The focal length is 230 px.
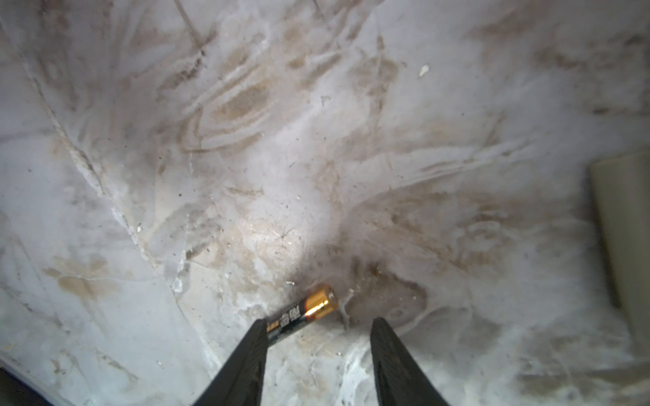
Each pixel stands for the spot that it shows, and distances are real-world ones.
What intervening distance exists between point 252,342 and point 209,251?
55 mm

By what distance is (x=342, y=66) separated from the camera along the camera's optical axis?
88 mm

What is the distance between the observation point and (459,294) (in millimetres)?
93

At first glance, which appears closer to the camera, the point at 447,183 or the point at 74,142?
the point at 447,183

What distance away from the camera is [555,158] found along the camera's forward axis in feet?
0.255

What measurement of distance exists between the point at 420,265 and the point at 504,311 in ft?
0.115

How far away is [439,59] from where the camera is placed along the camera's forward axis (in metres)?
0.080

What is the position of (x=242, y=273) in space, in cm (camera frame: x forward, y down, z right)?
(11.5, 3.4, -3.9)

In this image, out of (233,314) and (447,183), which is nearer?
(447,183)

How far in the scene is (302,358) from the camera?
4.54 inches

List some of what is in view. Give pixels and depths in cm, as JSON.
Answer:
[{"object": "battery", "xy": [302, 313], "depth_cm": 10.3}]

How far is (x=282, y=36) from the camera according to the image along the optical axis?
91mm

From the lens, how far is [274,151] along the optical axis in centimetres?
10.0

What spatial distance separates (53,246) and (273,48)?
17.9 centimetres

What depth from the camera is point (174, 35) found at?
3.98 inches

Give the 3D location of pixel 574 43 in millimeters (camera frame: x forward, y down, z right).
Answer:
(72, -46, 80)

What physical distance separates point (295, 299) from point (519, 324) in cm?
9.2
